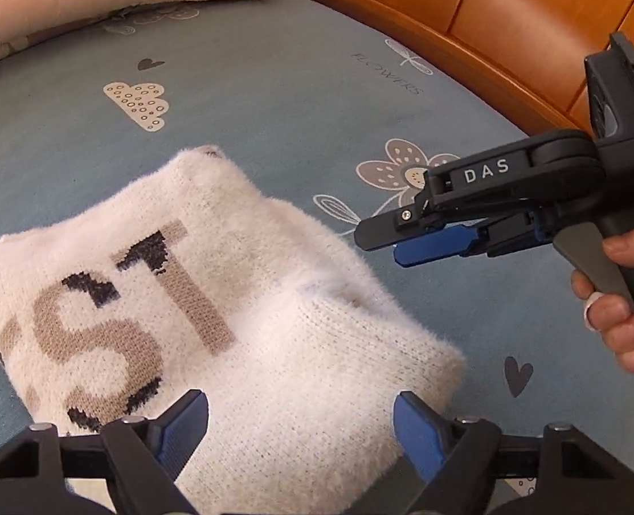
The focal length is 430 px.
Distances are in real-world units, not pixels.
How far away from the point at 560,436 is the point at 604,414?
371 millimetres

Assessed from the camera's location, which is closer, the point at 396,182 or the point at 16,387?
the point at 16,387

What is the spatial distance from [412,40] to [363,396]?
2.439 feet

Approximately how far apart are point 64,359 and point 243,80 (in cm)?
45.4

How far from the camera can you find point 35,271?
0.237 m

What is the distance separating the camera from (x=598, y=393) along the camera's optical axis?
354 mm

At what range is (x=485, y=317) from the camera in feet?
1.246

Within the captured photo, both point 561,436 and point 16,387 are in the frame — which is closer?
point 561,436

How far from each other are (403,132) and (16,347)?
50.1cm

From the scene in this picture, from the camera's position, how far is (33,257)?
24.6 cm

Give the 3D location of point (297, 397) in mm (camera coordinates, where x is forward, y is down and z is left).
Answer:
(190, 65, 9)

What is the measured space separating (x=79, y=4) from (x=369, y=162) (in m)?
0.532

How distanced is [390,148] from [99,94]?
1.247ft

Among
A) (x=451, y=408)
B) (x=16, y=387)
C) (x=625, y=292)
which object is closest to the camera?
(x=625, y=292)

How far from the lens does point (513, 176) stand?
161 mm

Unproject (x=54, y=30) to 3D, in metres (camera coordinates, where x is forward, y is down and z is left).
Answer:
(0.549, -0.404, 0.440)

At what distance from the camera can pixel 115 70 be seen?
512mm

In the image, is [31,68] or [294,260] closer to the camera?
[294,260]

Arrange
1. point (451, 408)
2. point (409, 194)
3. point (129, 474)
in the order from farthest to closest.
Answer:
point (409, 194), point (451, 408), point (129, 474)

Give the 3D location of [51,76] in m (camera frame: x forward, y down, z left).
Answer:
(0.484, -0.272, 0.377)

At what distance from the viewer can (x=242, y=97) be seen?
1.681ft

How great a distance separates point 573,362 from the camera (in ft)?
1.219

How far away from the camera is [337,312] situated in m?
0.209
